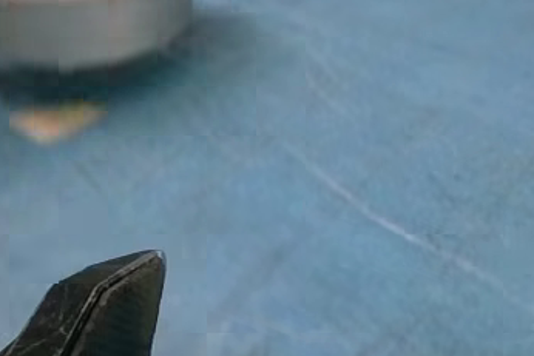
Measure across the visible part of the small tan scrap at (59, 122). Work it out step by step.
True size ~ 3.3 cm
Edge pixels: (13, 128), (99, 118)
Apparent size = sqrt((99 - 13)**2 + (128 - 118)**2) = 87 px
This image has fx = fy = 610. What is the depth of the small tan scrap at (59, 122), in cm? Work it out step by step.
Depth = focal length * true size / apparent size = 610 * 3.3 / 87 = 23.1 cm
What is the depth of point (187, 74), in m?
0.25
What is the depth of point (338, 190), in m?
0.19
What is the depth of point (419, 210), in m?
0.18
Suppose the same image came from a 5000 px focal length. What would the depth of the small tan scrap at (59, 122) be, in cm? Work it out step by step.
Depth = focal length * true size / apparent size = 5000 * 3.3 / 87 = 189.7 cm
